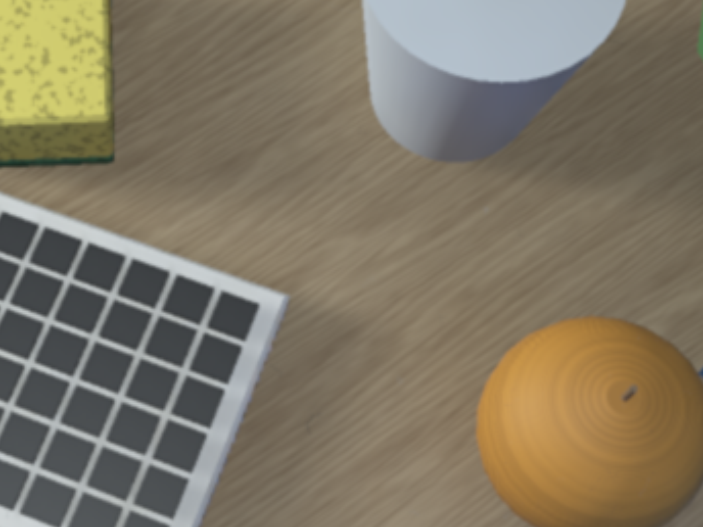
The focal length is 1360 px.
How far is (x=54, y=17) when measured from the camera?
54.9 centimetres

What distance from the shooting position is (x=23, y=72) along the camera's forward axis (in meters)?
0.54

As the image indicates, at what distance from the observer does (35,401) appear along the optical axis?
50.6 cm

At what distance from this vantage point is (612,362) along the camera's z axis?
0.47 metres

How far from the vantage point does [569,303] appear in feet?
1.85

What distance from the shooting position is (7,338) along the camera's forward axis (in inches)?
20.26
